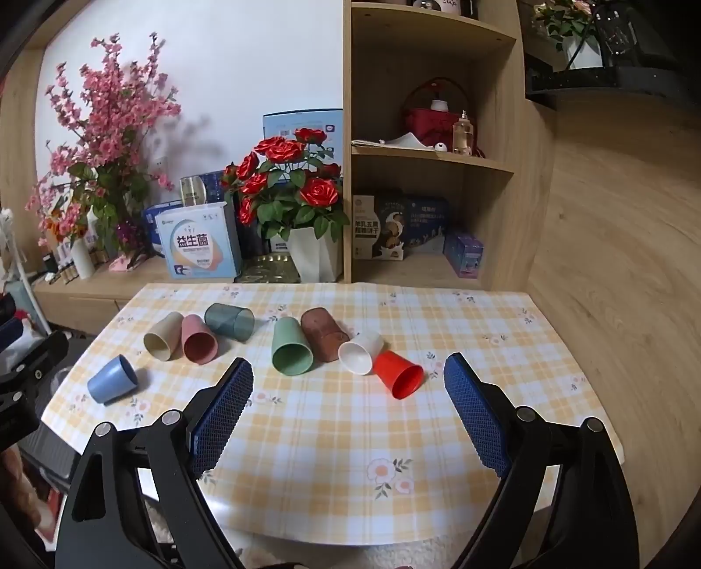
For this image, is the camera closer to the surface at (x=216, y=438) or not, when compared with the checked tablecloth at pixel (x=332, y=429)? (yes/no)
Yes

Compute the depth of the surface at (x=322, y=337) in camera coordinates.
Maybe 18.4 in.

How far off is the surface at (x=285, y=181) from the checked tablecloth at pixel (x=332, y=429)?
Roughly 20.0 in.

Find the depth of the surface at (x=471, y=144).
Its depth is about 23.8 in.

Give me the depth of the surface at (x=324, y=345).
It's roughly 18.6 in from the lens.

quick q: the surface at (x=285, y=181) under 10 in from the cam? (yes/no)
No

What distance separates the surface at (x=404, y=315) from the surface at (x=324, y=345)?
Around 9.0 in, point to point.

